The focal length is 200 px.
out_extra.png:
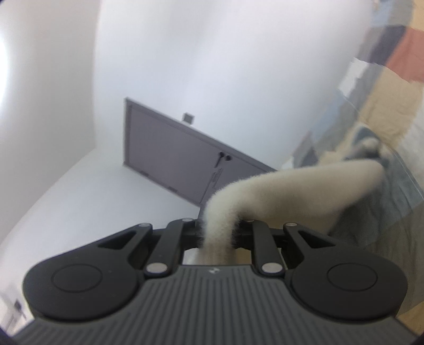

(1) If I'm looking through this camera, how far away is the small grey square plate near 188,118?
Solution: Depth: 1.60 m.
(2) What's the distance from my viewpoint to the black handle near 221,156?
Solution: Roughly 1.72 m from the viewpoint.
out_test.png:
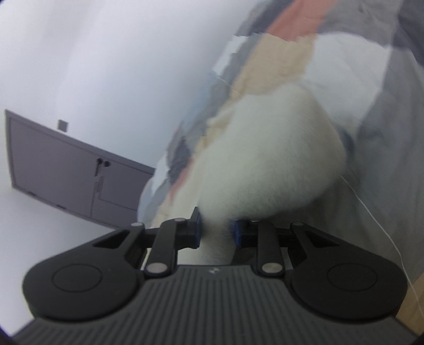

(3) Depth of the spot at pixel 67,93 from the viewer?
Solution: It's about 1.00 m away.
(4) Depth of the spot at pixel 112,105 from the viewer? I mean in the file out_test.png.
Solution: Looks like 1.15 m.
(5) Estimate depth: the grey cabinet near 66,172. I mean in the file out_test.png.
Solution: 1.36 m, roughly.
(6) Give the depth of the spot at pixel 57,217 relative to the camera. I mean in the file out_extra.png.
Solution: It's about 1.57 m away.
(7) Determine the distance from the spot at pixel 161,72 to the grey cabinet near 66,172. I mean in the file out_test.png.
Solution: The distance is about 1.19 m.
